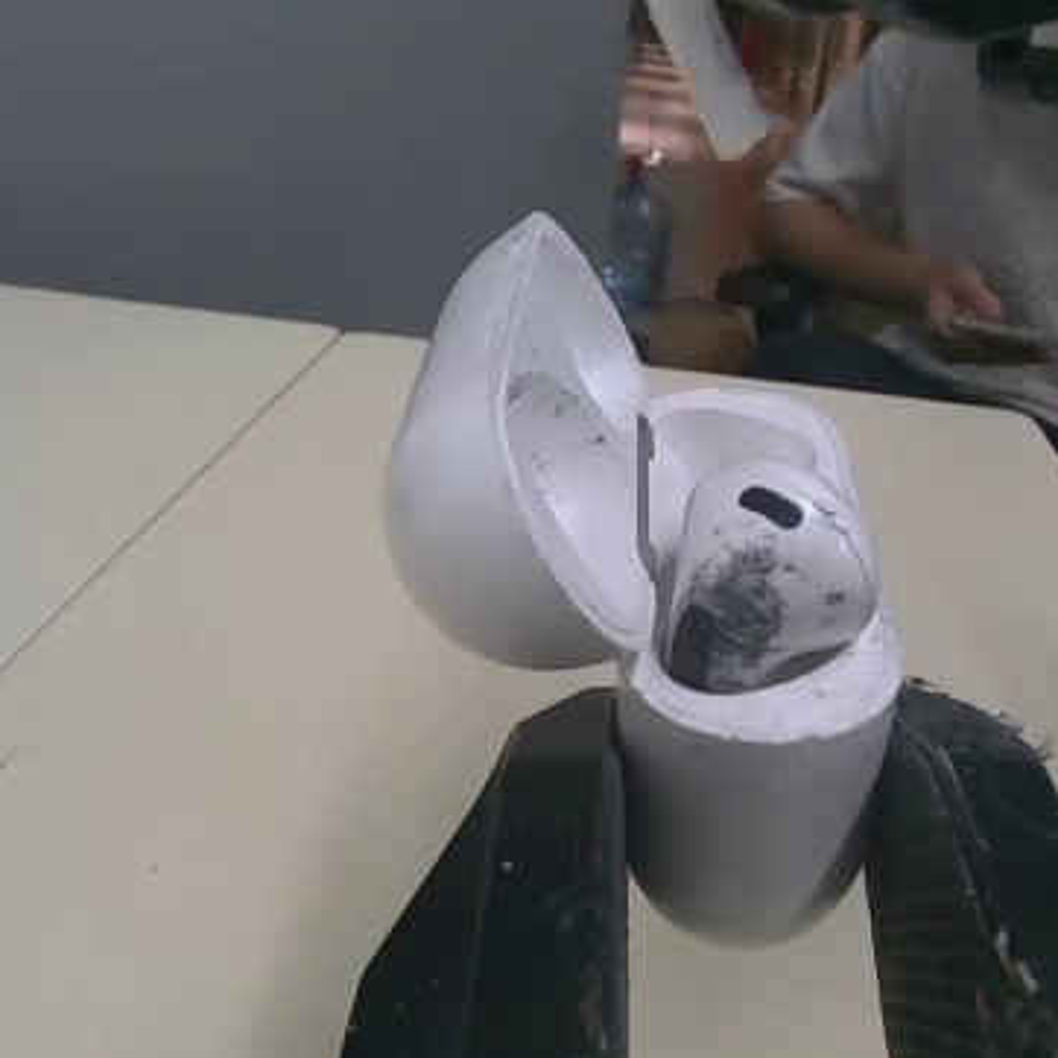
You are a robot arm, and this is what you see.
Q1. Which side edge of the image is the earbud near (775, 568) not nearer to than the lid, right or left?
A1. left

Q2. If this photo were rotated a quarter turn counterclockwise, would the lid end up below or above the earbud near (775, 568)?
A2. below

